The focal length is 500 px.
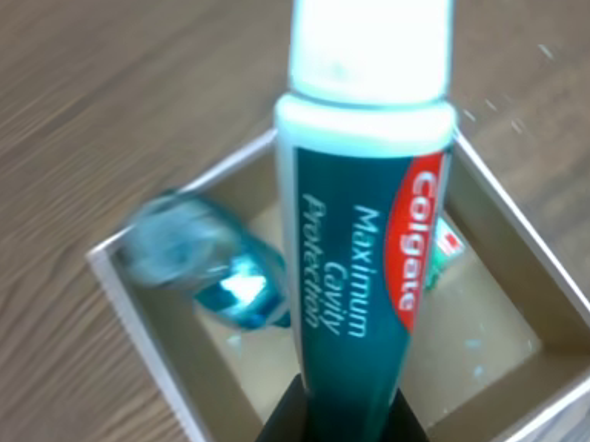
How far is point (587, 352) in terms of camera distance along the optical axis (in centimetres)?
23.5

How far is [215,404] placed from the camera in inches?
10.80

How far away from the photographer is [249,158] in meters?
0.26

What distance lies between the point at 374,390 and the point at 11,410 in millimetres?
366

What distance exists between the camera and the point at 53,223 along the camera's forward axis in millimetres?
375

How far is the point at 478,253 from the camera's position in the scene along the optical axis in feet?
1.05

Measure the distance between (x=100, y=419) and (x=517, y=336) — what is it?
0.919ft

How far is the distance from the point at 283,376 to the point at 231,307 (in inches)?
5.46

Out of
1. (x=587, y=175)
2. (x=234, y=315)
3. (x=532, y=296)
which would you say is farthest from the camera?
(x=587, y=175)

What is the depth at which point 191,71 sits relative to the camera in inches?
15.12

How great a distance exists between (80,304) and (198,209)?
0.22 meters

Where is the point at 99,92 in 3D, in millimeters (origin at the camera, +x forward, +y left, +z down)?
(391, 147, -97)

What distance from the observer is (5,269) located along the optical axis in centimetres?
37.3

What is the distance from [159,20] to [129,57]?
0.04 meters

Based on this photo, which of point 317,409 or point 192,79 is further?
point 192,79

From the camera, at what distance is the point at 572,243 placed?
1.048 ft

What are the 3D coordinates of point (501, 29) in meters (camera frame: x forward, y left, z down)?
(0.356, -0.153, -0.142)

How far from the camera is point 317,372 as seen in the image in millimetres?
65

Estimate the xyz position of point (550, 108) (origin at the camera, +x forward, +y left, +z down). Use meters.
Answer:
(0.339, -0.182, -0.080)

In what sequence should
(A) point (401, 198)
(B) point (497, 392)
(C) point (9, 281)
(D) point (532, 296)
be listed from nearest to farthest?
(A) point (401, 198) → (D) point (532, 296) → (B) point (497, 392) → (C) point (9, 281)

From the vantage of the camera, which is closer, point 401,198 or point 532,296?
point 401,198

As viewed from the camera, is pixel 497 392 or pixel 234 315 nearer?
pixel 234 315

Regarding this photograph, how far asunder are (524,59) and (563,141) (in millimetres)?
68
